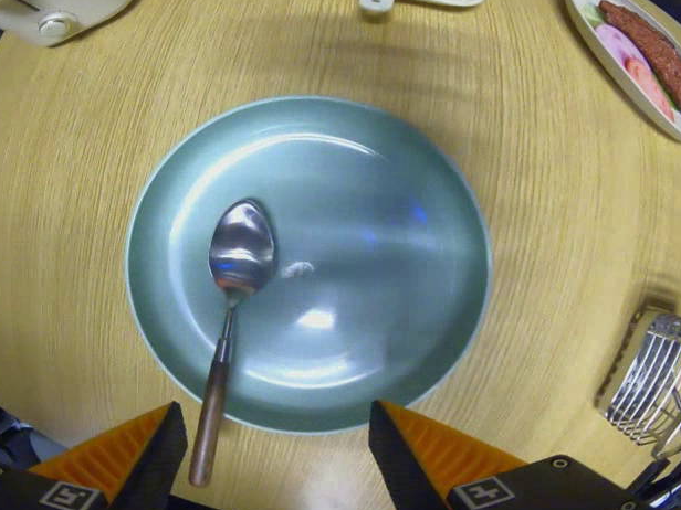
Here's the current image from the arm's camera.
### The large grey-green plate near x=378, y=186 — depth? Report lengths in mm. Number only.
199

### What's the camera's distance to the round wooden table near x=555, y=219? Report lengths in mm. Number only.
202

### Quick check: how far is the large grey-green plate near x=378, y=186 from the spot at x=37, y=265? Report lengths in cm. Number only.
27.1

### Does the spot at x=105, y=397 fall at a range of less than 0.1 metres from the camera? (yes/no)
No.

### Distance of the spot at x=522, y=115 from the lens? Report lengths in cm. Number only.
20.0

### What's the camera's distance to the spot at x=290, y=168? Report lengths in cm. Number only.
20.0

